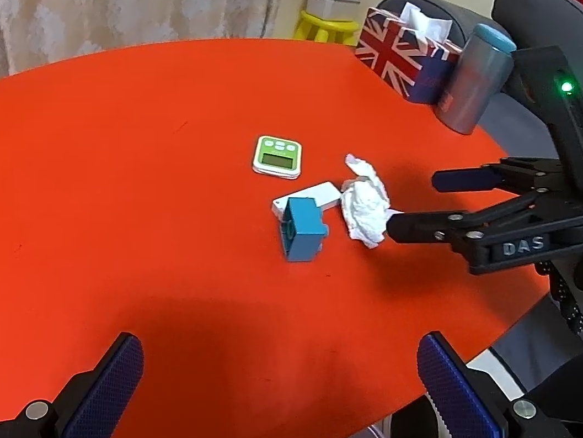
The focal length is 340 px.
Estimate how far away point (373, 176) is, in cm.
25.3
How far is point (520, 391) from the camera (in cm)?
68.4
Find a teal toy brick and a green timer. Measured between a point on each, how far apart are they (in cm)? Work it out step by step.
Teal toy brick: at (303, 230), depth: about 21.0 cm
Green timer: at (278, 158), depth: about 28.6 cm
Difference across the image: about 6.7 cm
Depth difference = 28.6 - 21.0 = 7.6 cm
Distance = sqrt(difference across the image^2 + depth difference^2) = sqrt(6.7^2 + 7.6^2) = 10.1 cm
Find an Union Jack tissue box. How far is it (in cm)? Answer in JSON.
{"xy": [416, 66], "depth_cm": 40.0}
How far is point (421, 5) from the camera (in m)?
0.48
